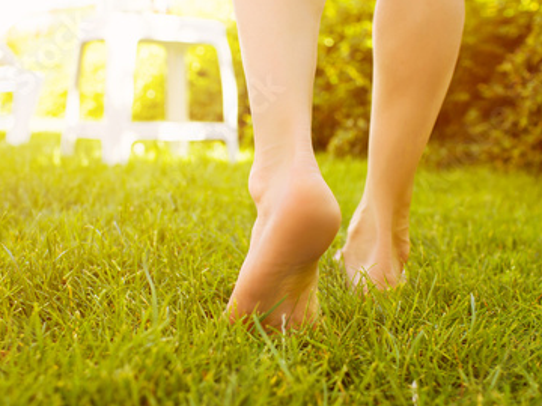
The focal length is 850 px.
What is the true length of the chair leg @ [119, 95], not its size in pixels?
=> Around 0.39 meters.
Distance of the chair leg @ [119, 95] from the lens?
=> Around 2.41 meters.
